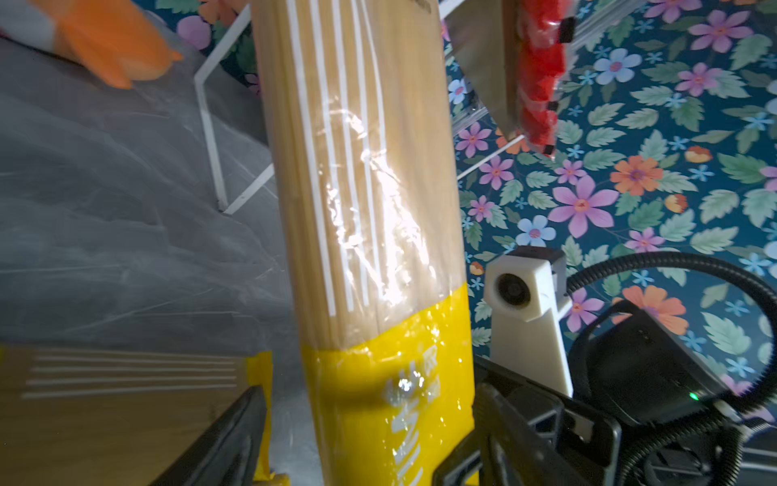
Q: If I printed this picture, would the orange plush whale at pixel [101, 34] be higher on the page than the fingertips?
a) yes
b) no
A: a) yes
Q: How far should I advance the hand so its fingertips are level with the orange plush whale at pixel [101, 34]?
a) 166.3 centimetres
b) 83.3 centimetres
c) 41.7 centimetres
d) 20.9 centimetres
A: d) 20.9 centimetres
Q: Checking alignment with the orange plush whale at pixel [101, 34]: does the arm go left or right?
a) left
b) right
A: a) left
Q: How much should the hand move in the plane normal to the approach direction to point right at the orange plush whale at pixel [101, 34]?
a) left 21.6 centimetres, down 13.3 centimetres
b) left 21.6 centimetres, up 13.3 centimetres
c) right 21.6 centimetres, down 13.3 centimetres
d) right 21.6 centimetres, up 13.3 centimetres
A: b) left 21.6 centimetres, up 13.3 centimetres
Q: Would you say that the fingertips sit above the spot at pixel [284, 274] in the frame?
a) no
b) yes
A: a) no
